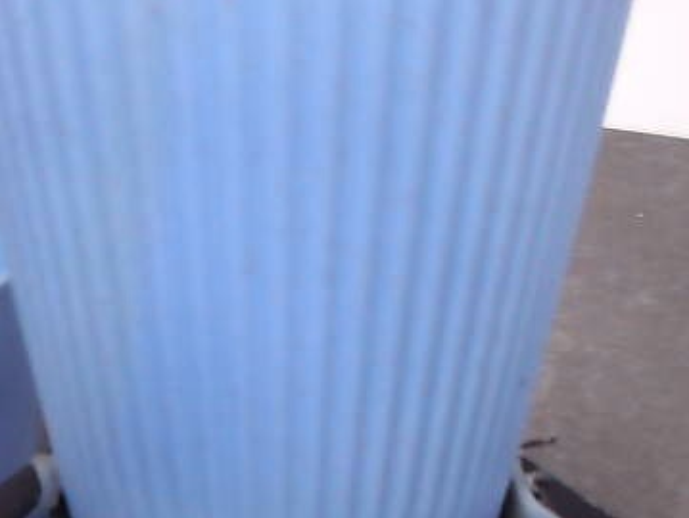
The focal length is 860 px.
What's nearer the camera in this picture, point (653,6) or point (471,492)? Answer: point (471,492)
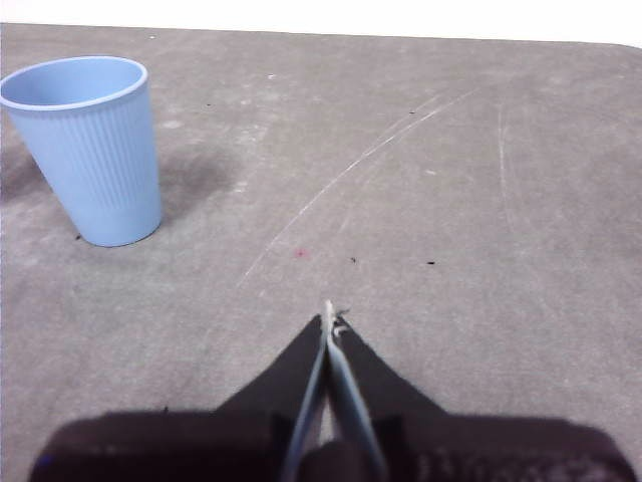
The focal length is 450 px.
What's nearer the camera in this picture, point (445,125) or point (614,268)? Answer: point (614,268)
